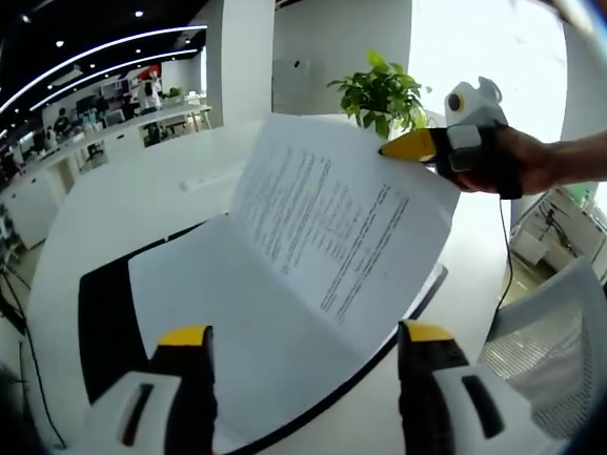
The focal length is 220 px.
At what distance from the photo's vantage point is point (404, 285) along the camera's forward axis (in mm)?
170

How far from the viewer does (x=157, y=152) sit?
686 millimetres

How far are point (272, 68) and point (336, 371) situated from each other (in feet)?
12.934

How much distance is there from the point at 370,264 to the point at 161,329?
23.0 cm

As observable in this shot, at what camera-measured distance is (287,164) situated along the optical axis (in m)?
0.257

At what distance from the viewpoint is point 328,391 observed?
0.507 ft

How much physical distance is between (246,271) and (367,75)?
80.2 cm

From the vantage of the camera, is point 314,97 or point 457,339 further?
point 314,97

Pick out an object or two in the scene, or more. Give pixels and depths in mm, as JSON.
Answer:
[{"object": "raised page", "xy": [343, 225], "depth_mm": 208}, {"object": "plant", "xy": [385, 95], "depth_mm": 658}]

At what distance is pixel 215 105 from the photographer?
2.424 m

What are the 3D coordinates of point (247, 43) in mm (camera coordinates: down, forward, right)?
(-2276, 1979, -694)

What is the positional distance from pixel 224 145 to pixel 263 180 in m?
0.522

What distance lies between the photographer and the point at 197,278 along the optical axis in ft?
0.818

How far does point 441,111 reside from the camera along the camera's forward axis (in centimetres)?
176.1

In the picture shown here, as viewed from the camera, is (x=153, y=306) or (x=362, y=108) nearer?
(x=153, y=306)

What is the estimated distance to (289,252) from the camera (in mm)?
250

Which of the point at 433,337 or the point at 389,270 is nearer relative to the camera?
the point at 433,337

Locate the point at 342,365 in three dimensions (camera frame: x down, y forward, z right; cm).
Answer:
(12.7, 17.4, 3.6)
